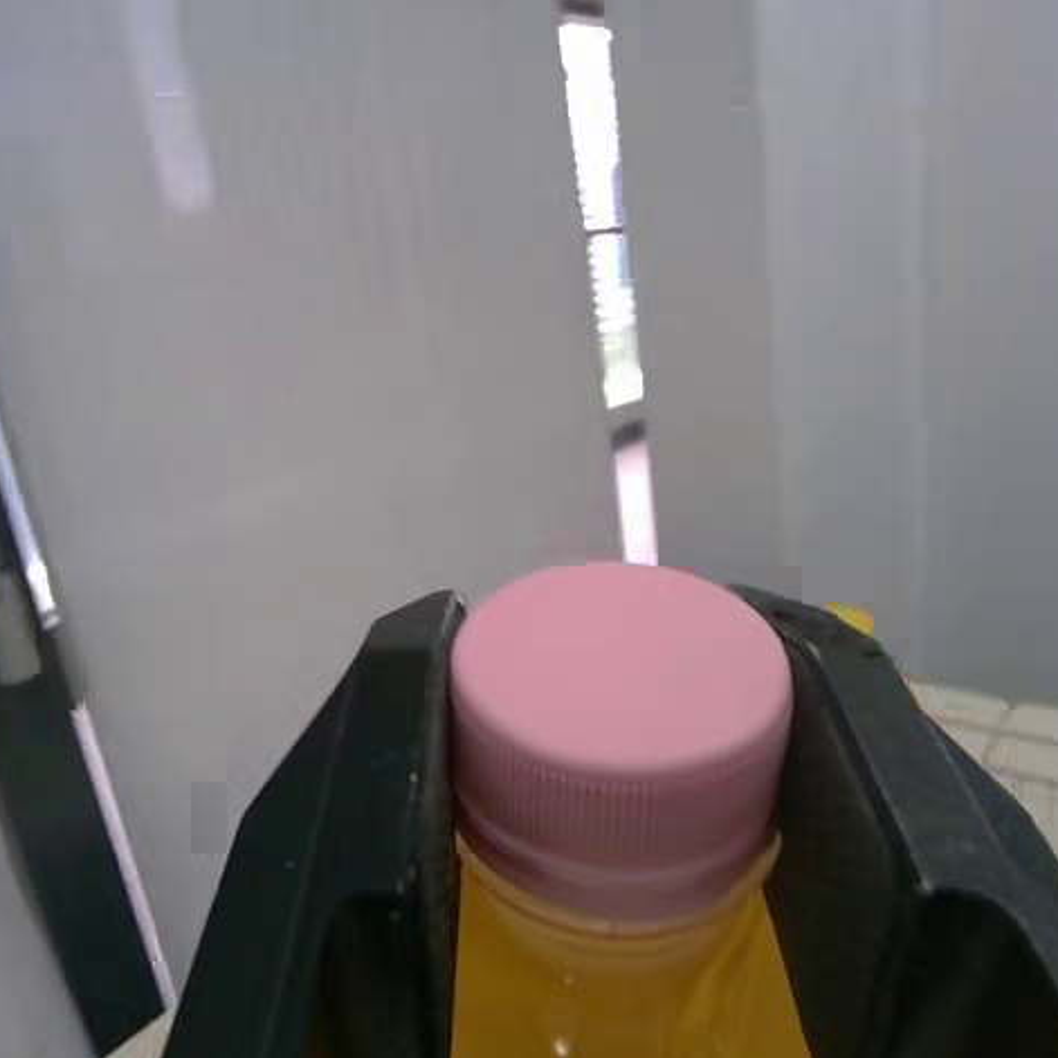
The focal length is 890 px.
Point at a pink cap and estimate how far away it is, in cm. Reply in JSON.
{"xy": [621, 692], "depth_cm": 7.4}
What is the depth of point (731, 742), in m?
0.069
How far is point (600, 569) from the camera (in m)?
0.091
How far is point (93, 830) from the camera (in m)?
0.583
